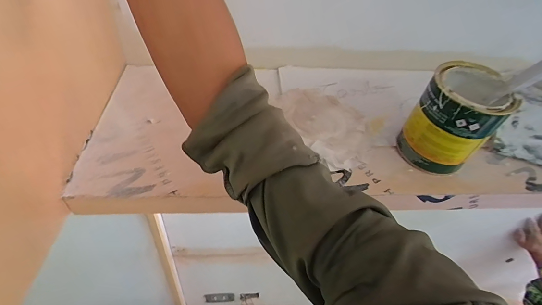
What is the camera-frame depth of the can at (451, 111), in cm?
44.0
